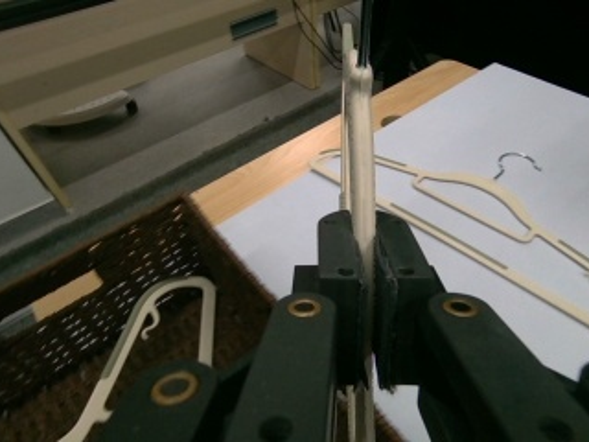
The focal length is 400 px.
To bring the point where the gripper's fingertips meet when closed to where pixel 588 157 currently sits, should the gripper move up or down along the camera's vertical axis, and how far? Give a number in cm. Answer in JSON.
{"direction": "up", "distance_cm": 9.3}

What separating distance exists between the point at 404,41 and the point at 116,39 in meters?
1.00

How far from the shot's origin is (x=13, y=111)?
122.7 centimetres

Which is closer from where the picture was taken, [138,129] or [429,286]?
[429,286]

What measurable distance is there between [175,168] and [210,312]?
1.26 m

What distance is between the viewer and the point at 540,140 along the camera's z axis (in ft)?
1.78

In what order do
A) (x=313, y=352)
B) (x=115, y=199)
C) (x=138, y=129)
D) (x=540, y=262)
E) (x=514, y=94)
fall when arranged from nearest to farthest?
(x=313, y=352) → (x=540, y=262) → (x=514, y=94) → (x=115, y=199) → (x=138, y=129)

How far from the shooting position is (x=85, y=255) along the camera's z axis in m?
0.32

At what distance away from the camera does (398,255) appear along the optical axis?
84 millimetres

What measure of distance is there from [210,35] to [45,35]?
1.697 feet

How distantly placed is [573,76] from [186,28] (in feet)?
3.95

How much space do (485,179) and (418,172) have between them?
0.08 m

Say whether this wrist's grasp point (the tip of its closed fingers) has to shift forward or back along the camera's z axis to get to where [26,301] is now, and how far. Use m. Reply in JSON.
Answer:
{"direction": "forward", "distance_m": 0.201}

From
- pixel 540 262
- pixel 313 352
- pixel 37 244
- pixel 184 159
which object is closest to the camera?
pixel 313 352

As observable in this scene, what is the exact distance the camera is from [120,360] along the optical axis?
32.4 cm

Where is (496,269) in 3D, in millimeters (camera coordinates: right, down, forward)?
(211, 51, 404)

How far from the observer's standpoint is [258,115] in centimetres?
176.1

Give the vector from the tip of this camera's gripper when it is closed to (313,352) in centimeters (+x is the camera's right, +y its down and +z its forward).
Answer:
(-1.4, 1.3, -5.2)

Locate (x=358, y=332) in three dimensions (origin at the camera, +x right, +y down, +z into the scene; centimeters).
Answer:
(1.3, 2.3, 8.1)

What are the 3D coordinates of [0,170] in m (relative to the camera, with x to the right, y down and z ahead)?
(-0.881, -0.153, 1.249)

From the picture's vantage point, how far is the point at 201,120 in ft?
5.81

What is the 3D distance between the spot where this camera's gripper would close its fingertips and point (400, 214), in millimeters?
371

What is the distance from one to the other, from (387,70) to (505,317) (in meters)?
1.43

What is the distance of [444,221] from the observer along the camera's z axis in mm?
459

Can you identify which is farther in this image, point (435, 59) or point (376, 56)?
point (376, 56)

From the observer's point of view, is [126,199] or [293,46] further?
[293,46]

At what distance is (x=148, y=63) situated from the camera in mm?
1383
